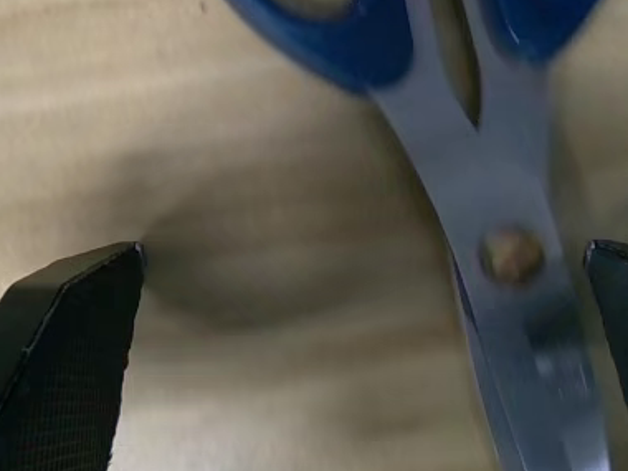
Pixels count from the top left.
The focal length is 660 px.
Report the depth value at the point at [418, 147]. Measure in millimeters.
100 millimeters
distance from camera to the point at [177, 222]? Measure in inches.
4.1 inches
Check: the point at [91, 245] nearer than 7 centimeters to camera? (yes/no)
No
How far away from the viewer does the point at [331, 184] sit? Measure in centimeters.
10.6 centimeters
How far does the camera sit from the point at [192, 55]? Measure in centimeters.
10.6 centimeters
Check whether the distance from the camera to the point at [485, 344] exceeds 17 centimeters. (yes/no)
No
